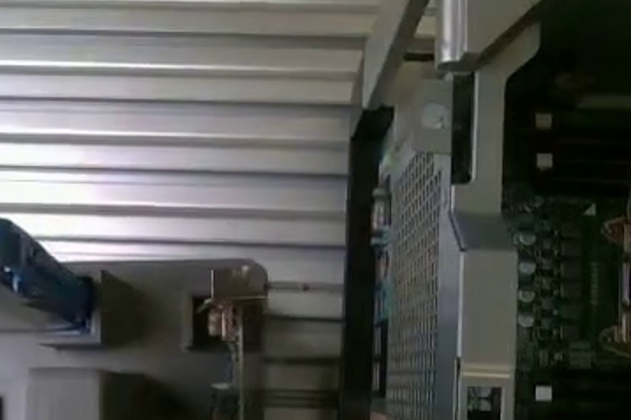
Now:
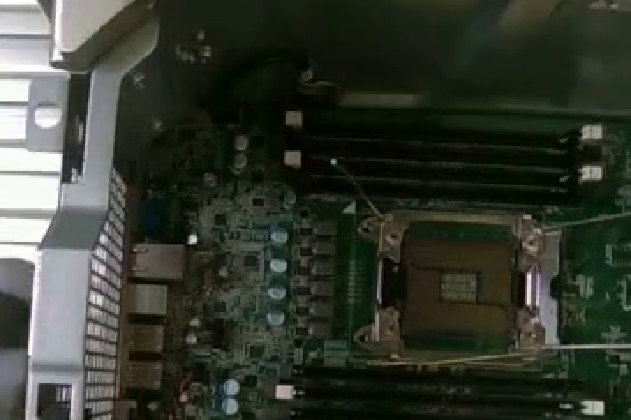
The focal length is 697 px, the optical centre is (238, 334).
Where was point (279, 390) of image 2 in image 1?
[538, 392]
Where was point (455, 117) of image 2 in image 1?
out of view
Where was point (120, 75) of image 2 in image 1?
[506, 76]
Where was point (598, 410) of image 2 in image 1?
out of view
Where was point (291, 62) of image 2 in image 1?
[561, 65]
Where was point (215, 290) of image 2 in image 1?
hidden
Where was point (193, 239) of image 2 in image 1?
hidden
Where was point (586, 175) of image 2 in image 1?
out of view
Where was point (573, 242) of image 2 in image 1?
out of view
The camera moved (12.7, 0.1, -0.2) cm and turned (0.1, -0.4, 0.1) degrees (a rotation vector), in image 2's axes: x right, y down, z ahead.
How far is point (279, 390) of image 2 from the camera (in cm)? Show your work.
In image 1: (538, 392)
Lens distortion: small
With the camera's turn undone = (538, 392) rotated by (-0.1, 0.4, -0.1) degrees = (544, 393)
Disparity in x = 544 − 279 = 265 px
Pixels from centre = 544 − 238 = 306 px
Depth = (focal length × move right − pixels from centre × move ahead) / disparity = (697 × 12.7 − 306 × (-0.2)) / 265 = (8851.9 − (-61.2)) / 265 = 8913.1 / 265 = 33.6 cm
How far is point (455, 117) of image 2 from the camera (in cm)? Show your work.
In image 1: out of view, so can't triangulate
Depth ≈ 36.0 cm
